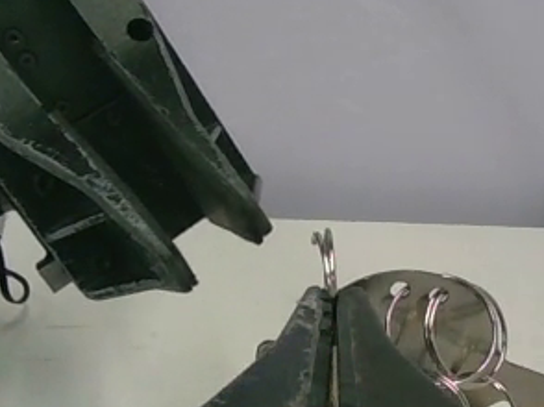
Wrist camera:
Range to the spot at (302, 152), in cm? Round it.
84 centimetres
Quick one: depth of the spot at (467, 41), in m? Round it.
0.83 metres
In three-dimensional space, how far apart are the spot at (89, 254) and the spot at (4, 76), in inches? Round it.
2 inches
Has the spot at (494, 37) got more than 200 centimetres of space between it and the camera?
no
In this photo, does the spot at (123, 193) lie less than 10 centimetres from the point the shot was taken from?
no
